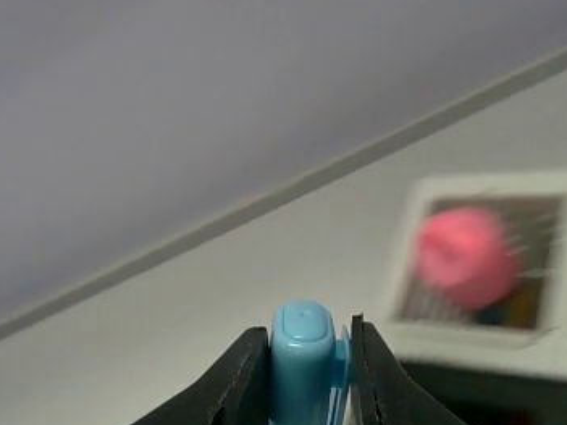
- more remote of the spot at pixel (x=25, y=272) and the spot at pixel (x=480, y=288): The spot at pixel (x=25, y=272).
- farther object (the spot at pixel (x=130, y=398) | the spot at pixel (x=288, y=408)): The spot at pixel (x=130, y=398).
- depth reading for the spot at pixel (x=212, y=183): 64.0 cm.
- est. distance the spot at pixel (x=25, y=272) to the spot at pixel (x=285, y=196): 30.9 cm.
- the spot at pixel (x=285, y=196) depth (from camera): 63.0 cm.
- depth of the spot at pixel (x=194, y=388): 10.5 cm.
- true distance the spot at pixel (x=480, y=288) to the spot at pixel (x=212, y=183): 39.3 cm.
